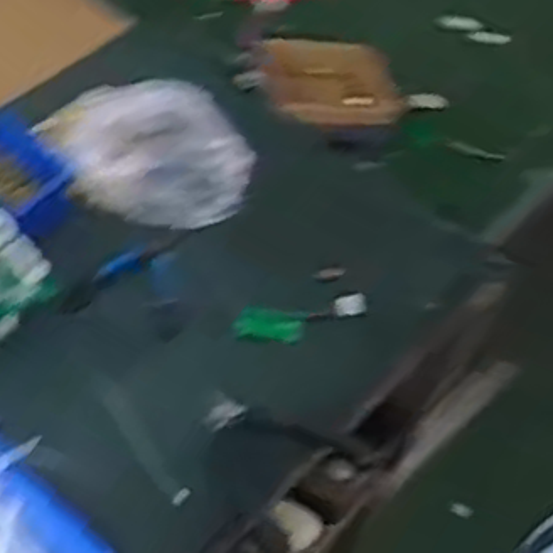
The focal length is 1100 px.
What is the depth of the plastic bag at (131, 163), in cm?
103.8
